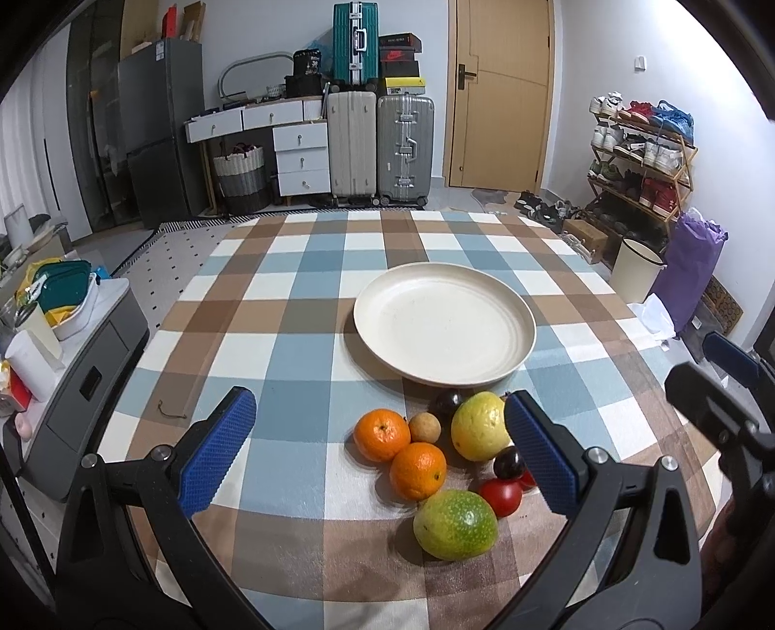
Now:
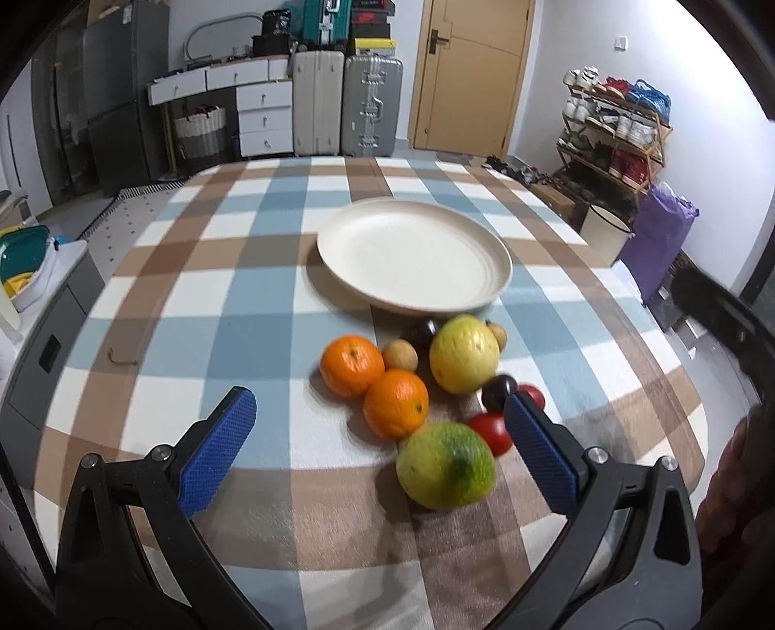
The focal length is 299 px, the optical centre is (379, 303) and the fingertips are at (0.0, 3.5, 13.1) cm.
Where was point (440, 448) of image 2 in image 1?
[449, 513]
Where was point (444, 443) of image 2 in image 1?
[452, 509]
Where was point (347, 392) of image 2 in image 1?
[376, 458]
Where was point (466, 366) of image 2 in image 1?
[481, 440]
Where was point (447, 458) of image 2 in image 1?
[453, 521]
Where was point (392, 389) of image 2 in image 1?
[414, 460]
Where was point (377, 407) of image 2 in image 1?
[400, 474]
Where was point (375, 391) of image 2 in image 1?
[400, 460]
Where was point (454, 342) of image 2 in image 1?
[471, 419]
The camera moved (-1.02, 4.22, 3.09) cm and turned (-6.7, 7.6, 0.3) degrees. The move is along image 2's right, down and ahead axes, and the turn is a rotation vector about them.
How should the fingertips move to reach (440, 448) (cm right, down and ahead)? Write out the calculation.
Match in image 1: (449, 513)
Lens distortion: too large to triangulate
Estimated depth ≈ 16.2 cm
Right of the camera ≈ 3.7 cm
Down from the camera ≈ 8.7 cm
Offset = (right, down, depth) - fingertips = (3.7, 8.7, 16.2) - (0.0, 3.5, 13.1) = (3.7, 5.2, 3.1) cm
Is that point where the fingertips would close? no
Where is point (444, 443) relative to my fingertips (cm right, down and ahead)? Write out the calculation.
Match in image 1: (452, 509)
Lens distortion: too large to triangulate
Estimated depth ≈ 16.5 cm
Right of the camera ≈ 4.0 cm
Down from the camera ≈ 8.5 cm
Offset = (right, down, depth) - fingertips = (4.0, 8.5, 16.5) - (0.0, 3.5, 13.1) = (4.0, 5.0, 3.4) cm
Is that point where the fingertips would close? no
